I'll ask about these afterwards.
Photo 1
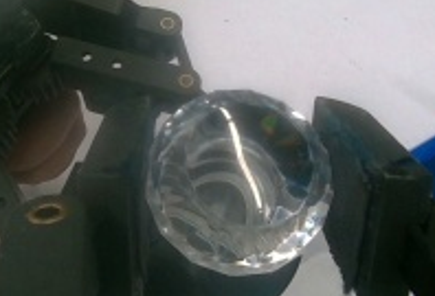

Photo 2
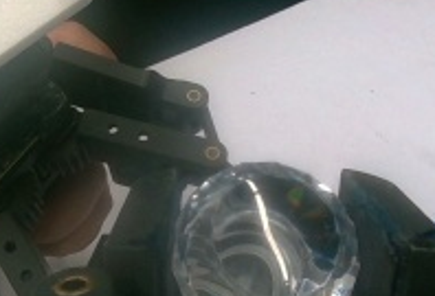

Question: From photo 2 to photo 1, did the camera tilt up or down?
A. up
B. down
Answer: B.

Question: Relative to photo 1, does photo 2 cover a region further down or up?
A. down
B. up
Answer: B.

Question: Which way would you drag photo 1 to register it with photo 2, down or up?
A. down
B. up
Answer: A.

